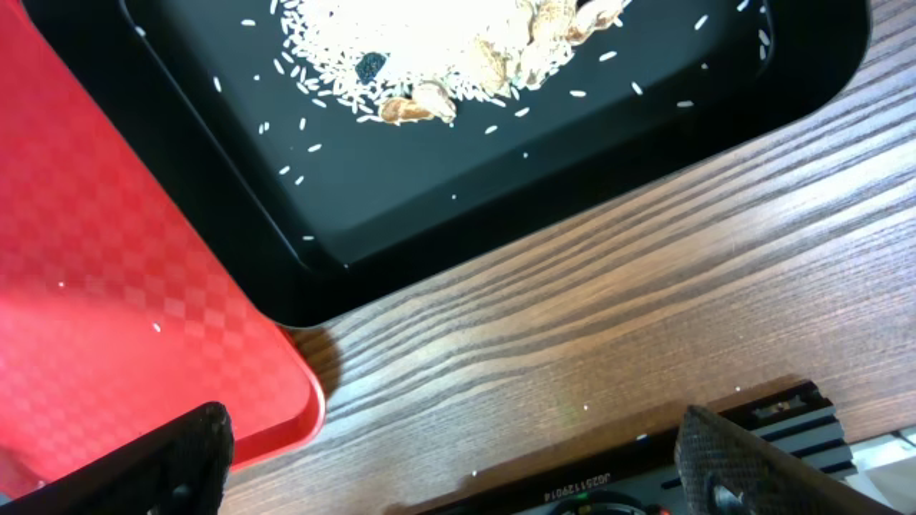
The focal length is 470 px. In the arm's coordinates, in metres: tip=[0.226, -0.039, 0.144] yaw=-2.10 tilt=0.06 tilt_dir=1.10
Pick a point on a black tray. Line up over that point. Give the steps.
Black tray: at (418, 193)
Where the gripper would land: (474, 199)
Gap right in the picture ≈ -0.028 m
Gap up in the picture ≈ 0.002 m
Picture right, in the arm's axes = (cos(yaw), sin(yaw)) = (cos(-2.10), sin(-2.10)) = (-0.505, -0.863)
Picture up, in the arm's axes = (-sin(yaw), cos(yaw)) = (0.863, -0.505)
Move = gap right * picture right + gap up * picture up = -0.028 * (-0.505, -0.863) + 0.002 * (0.863, -0.505) = (0.016, 0.023) m
New position = tip + move = (0.226, -0.039) + (0.016, 0.023) = (0.242, -0.016) m
Length of the move = sqrt(0.016^2 + 0.023^2) = 0.028 m
Already lined up (within 0.02 m)? 0.028 >= 0.02, so no
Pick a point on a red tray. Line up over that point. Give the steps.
Red tray: at (138, 338)
Where the gripper would land: (474, 199)
Gap right in the picture ≈ -0.211 m
Gap up in the picture ≈ -0.097 m
Picture right, in the arm's axes = (cos(yaw), sin(yaw)) = (cos(-2.10), sin(-2.10)) = (-0.505, -0.863)
Picture up, in the arm's axes = (-sin(yaw), cos(yaw)) = (0.863, -0.505)
Move = gap right * picture right + gap up * picture up = -0.211 * (-0.505, -0.863) + (-0.097) * (0.863, -0.505) = (0.023, 0.231) m
New position = tip + move = (0.226, -0.039) + (0.023, 0.231) = (0.249, 0.192) m
Length of the move = sqrt(0.023^2 + 0.231^2) = 0.232 m
Already lined up (within 0.02 m)? 0.232 >= 0.02, so no
